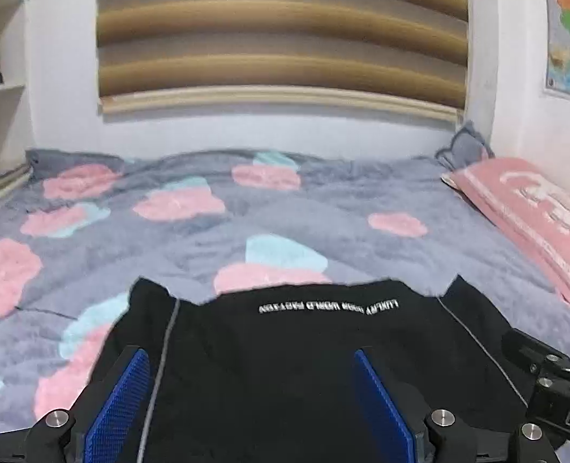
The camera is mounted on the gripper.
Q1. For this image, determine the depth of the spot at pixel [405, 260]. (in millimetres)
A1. Approximately 683 mm.

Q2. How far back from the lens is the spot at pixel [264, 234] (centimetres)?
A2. 73.7 cm from the camera.

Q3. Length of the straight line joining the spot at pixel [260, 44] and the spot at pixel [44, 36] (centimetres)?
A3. approx 80.8 cm

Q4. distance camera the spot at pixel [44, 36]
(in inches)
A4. About 32.5 in.

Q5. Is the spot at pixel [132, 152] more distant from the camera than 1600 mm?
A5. no

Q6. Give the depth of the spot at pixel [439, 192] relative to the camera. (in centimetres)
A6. That's 105.6 cm.

